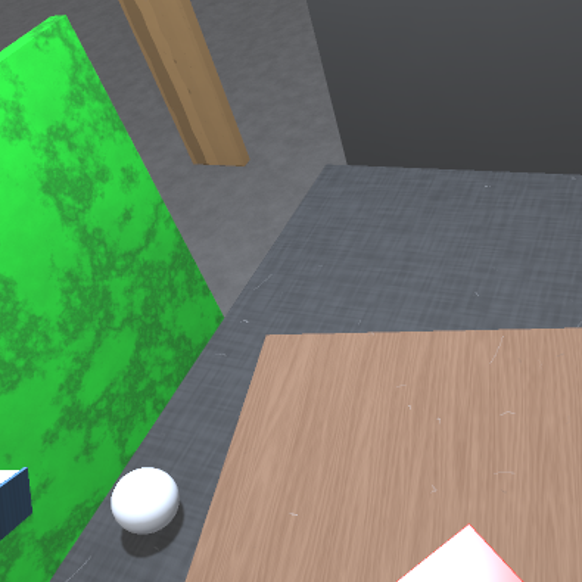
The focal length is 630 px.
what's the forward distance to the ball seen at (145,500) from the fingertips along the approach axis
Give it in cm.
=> roughly 23 cm
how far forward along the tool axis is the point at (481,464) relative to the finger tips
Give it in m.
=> roughly 0.25 m
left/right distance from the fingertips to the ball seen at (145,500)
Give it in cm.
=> left by 12 cm
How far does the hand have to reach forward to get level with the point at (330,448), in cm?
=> roughly 28 cm
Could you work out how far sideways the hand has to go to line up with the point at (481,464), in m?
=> right by 0.08 m
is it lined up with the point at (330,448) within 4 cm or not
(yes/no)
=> no
